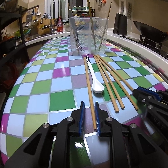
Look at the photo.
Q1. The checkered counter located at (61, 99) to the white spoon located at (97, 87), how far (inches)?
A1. 2.8 inches

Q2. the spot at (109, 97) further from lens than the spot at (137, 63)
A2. nope

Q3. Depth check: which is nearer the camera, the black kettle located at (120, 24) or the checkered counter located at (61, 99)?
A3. The checkered counter is closest.

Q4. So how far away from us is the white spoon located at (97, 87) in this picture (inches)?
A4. Close to 5.7 inches.

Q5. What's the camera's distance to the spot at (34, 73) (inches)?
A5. Around 8.3 inches.

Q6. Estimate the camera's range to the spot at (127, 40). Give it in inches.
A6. It's 14.8 inches away.

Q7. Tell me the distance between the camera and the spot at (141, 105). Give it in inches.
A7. 4.8 inches or so.

